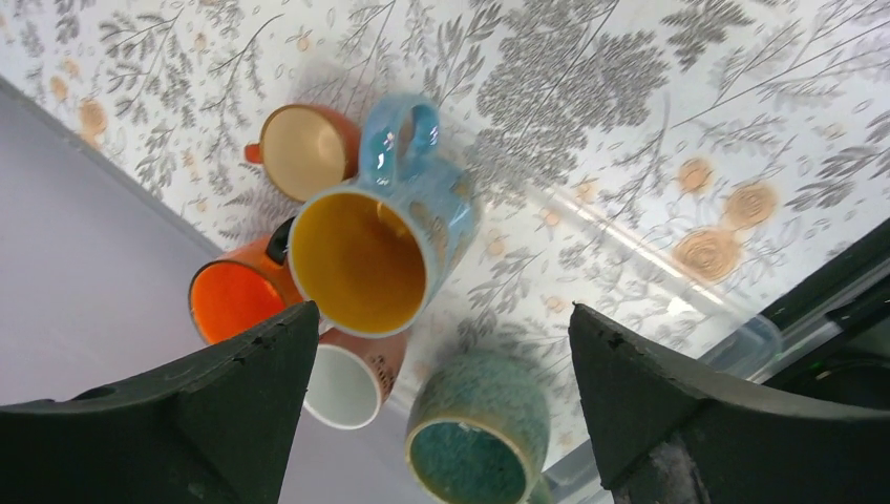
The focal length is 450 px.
What's the lateral misalignment of the blue mug at [388, 236] relative to the jaws in meters?
Should be 0.042 m left.

Estimate how much forward motion is left before the fingertips come level with the blue mug at [388, 236]. Report lengths in meters.
About 0.149 m.

